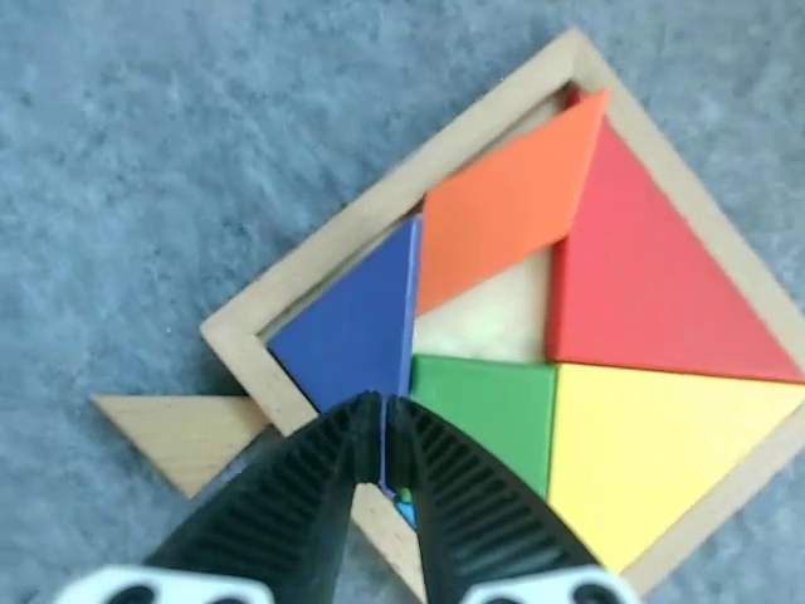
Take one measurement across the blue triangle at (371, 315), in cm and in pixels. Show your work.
Real size ≈ 2.7 cm
Edge pixels: (339, 277), (411, 363)
Size in the image = √((411 − 339)² + (363 − 277)²) = 112 px
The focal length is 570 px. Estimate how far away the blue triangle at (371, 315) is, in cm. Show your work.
Distance from the camera = focal length × real size ÷ size in the image = 570 × 2.7 ÷ 112 = 13.7 cm
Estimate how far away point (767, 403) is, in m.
0.148
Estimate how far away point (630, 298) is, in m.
0.146
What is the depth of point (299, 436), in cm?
10.6
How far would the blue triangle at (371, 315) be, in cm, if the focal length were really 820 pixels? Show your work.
Distance from the camera = focal length × real size ÷ size in the image = 820 × 2.7 ÷ 112 = 19.8 cm
